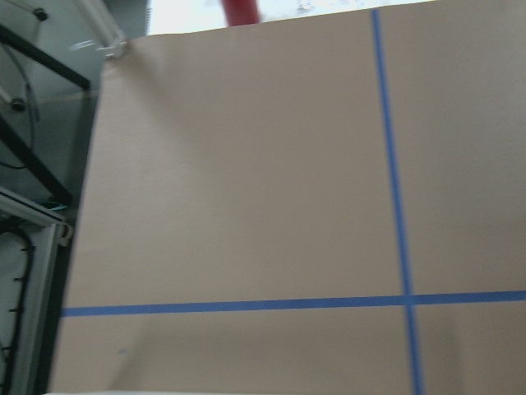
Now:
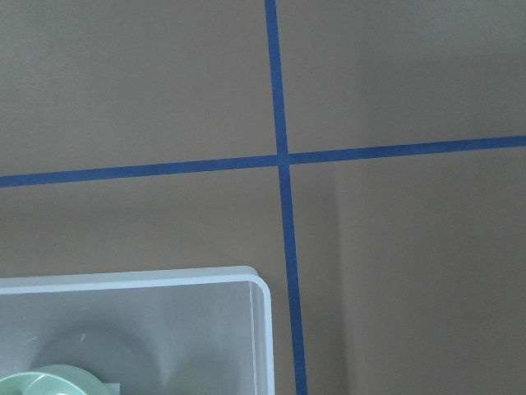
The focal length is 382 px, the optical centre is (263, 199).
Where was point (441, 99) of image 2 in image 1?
out of view
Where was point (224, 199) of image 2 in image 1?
[358, 333]
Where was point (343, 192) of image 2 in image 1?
[466, 332]
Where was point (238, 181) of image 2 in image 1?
[370, 317]
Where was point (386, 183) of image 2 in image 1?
[505, 325]
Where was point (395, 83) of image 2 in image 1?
[502, 238]
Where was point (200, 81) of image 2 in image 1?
[336, 233]
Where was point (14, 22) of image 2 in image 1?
[198, 188]
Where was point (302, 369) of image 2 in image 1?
out of view
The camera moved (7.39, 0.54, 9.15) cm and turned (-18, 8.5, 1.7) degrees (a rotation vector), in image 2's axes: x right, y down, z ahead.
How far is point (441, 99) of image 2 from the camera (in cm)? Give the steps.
Same point in image 1: out of view, so can't triangulate
Depth by eye ≈ 34.4 cm
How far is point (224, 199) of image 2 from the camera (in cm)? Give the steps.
Same point in image 1: (358, 333)
Lens distortion: small
With the camera's turn undone = (358, 333) rotated by (18, -8.5, -1.7) degrees = (298, 204)
Disparity in x = 298 - 224 = 74 px
Pixels from centre = 298 - 263 = 35 px
Depth = (focal length × move right - pixels from centre × move ahead) / disparity = (382 × 7.39 - 35 × 9.15) / 74 = (2822.98 - 320.25) / 74 = 2502.73 / 74 = 33.8 cm
